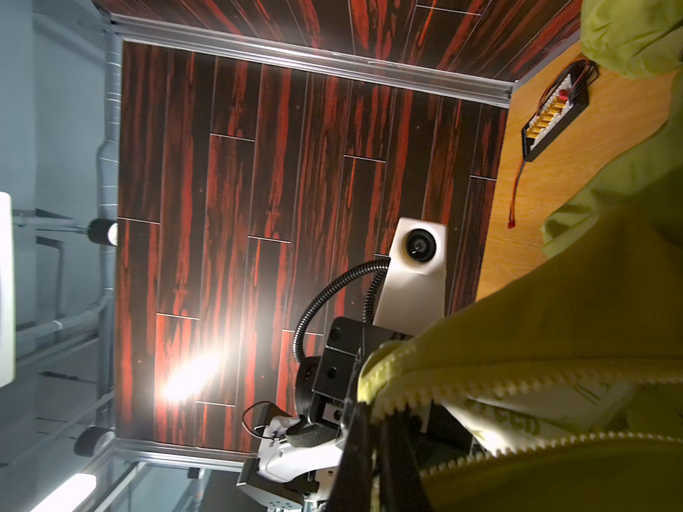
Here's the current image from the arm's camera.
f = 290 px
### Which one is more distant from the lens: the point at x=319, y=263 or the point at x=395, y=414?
The point at x=319, y=263

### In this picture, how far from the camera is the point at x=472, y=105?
27.6 in

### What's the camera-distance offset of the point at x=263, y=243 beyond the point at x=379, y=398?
27.6 in

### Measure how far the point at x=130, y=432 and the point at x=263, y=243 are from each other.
25.3 in

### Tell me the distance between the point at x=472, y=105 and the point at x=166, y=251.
34.4 in

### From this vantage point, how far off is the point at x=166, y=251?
31.9 in

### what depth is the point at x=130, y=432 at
35.0 in

